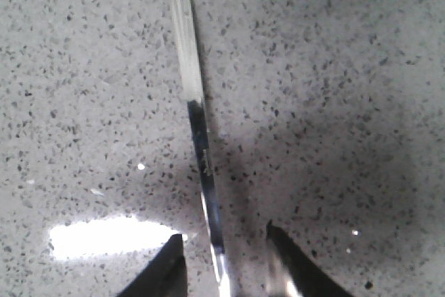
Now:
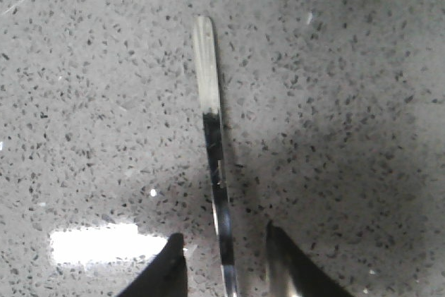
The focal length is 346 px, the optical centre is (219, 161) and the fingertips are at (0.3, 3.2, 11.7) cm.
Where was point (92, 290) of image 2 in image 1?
[84, 263]
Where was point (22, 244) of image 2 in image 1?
[14, 222]
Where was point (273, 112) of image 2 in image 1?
[253, 80]
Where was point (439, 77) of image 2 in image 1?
[411, 39]
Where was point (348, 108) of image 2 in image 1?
[325, 73]
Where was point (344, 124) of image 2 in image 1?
[322, 89]
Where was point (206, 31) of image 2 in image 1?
[185, 9]
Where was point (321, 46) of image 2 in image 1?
[297, 12]
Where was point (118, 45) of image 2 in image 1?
[98, 20]
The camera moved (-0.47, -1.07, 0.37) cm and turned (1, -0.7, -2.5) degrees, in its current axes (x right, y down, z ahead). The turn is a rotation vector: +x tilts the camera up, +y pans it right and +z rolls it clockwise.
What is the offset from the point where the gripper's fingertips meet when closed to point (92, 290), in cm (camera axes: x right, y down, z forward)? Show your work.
Match in image 1: (84, 263)
Lens distortion: small
Corrected for the turn = (84, 263) rotated by (-1, 0.7, 2.5) degrees = (84, 263)
Parallax in y = 263 - 290 = -27 px
Pixels from centre = 263 - 161 = 102 px
Depth = (focal length * move down - pixels from centre * move ahead) / parallax = (346 * (-1.07) - 102 * 0.37) / (-27) = (-370.22 - 37.74) / (-27) = -407.96 / (-27) = 15.1 cm
Right of the camera = (x - centre x) * depth / focal length = (92 - 219) * 15.1 / 346 = -5.5 cm
Down from the camera = (y - centre y) * depth / focal length = (290 - 161) * 15.1 / 346 = 5.6 cm
Offset = (right, down, depth) - fingertips = (-5.5, 5.6, 15.1) - (0.3, 3.2, 11.7) = (-5.8, 2.4, 3.4) cm
Between the fingers? no
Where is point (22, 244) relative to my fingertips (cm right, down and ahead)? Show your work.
Match in image 1: (14, 222)
Lens distortion: small
Corrected for the turn = (14, 222) rotated by (-1, 0.7, 2.5) degrees = (16, 219)
Parallax in y = 219 - 244 = -25 px
Pixels from centre = 219 - 161 = 58 px
Depth = (focal length * move down - pixels from centre * move ahead) / parallax = (346 * (-1.07) - 58 * 0.37) / (-25) = (-370.22 - 21.46) / (-25) = -391.68 / (-25) = 15.7 cm
Right of the camera ≈ -8.8 cm
Down from the camera ≈ 3.7 cm
Offset = (right, down, depth) - fingertips = (-8.8, 3.7, 15.7) - (0.3, 3.2, 11.7) = (-9.1, 0.5, 4.0) cm
Between the fingers? no
